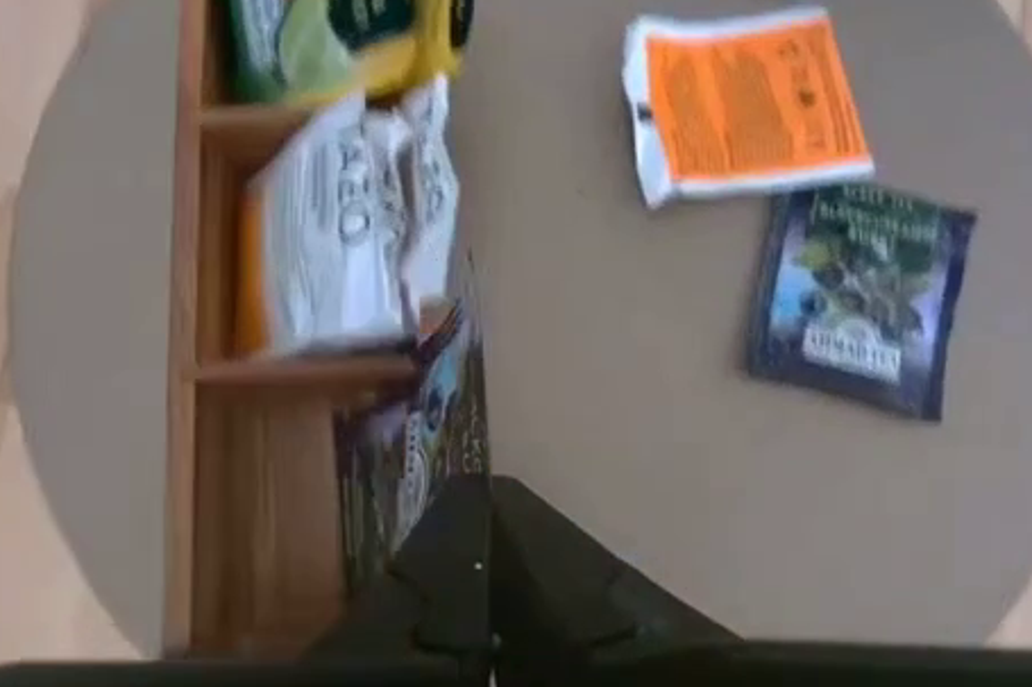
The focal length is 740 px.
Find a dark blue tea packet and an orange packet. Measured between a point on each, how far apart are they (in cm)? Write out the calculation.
Dark blue tea packet: pixel (860, 277), depth ~ 24.4 cm
Orange packet: pixel (745, 109), depth ~ 25.6 cm
Offset across the image ~ 6.9 cm
Depth offset = 25.6 - 24.4 = 1.2 cm
Total distance = sqrt(offset across the image**2 + depth offset**2) = sqrt(6.9**2 + 1.2**2) = 7.0 cm
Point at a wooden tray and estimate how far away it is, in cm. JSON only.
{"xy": [255, 567], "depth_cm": 23.5}
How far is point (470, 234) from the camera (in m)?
0.257
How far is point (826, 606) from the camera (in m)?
0.233
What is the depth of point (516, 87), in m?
0.266
